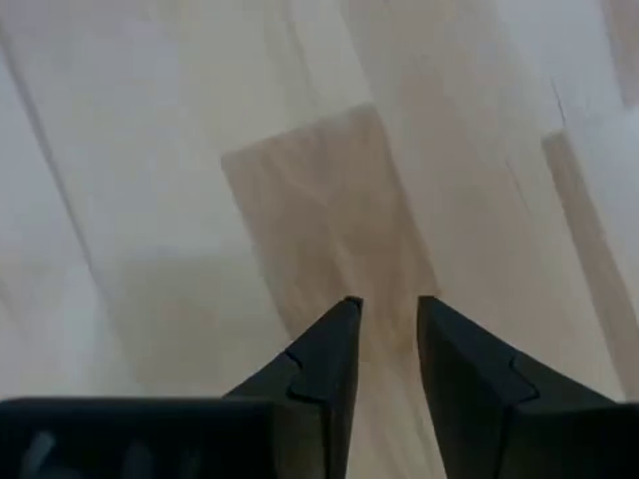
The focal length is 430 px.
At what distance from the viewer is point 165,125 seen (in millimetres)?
121

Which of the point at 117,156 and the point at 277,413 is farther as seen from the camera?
the point at 117,156

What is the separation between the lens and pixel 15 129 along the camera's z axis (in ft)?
0.395

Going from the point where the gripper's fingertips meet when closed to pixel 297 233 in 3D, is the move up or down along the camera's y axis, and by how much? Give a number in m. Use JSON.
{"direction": "up", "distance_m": 0.022}

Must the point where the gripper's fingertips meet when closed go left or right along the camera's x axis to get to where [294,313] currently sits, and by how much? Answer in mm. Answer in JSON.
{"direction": "left", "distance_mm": 25}

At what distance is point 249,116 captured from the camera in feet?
0.399

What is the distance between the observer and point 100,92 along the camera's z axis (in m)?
0.120

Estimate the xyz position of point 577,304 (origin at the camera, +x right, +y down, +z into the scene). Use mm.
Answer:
(79, 20, 126)

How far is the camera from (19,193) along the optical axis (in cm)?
12.1

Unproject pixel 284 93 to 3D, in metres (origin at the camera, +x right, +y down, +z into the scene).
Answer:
(-0.010, -0.041, 0.122)

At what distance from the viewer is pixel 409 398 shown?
0.412 feet

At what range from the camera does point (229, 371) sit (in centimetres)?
12.4

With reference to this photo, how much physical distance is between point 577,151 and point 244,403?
0.128 metres

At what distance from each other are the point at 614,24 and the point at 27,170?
0.173 m

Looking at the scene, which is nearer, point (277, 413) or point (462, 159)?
point (277, 413)

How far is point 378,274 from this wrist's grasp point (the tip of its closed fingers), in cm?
1.9

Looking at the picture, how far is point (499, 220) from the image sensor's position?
0.124 metres

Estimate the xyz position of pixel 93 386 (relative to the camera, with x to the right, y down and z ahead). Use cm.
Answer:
(-6.2, 4.1, 12.3)

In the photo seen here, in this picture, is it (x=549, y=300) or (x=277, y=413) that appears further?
(x=549, y=300)

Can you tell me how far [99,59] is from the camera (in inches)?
4.73

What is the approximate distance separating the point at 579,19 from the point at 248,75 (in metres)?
0.099

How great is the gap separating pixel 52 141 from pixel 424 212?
10.4cm

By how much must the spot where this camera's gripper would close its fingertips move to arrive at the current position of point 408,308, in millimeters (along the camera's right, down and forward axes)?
(8, 0, 16)

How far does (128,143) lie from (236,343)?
63mm

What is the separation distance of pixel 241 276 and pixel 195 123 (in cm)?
4.4
